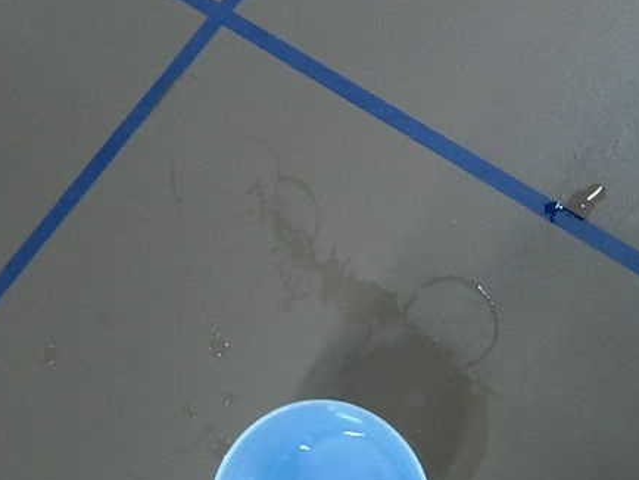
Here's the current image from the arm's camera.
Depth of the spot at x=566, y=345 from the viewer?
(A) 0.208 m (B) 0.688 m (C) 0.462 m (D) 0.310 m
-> (D) 0.310 m
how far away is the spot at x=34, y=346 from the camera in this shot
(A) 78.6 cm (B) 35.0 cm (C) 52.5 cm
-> (B) 35.0 cm
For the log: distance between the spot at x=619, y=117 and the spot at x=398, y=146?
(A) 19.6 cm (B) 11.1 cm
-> (B) 11.1 cm
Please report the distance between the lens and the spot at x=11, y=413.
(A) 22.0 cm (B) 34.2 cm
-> (B) 34.2 cm
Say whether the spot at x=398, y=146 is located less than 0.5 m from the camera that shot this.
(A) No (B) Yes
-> (B) Yes
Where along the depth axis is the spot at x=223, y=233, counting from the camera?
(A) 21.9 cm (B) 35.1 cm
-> (B) 35.1 cm
